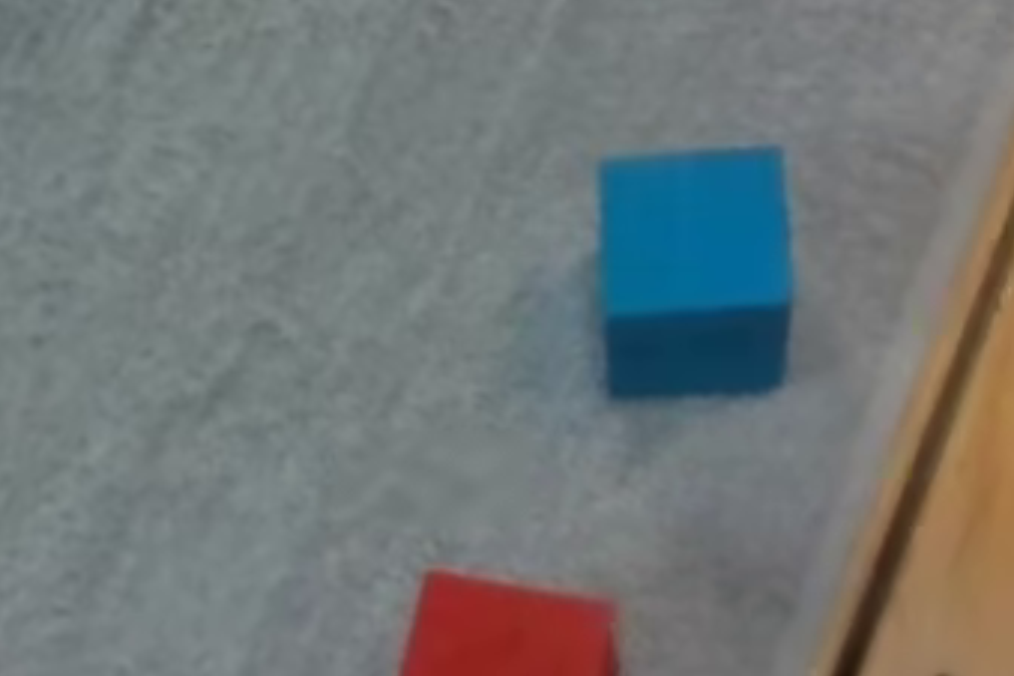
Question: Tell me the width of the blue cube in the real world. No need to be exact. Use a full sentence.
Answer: The breadth of the blue cube is about 39 millimeters.

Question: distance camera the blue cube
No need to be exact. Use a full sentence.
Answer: The blue cube has a depth from the camera of 386 millimeters.

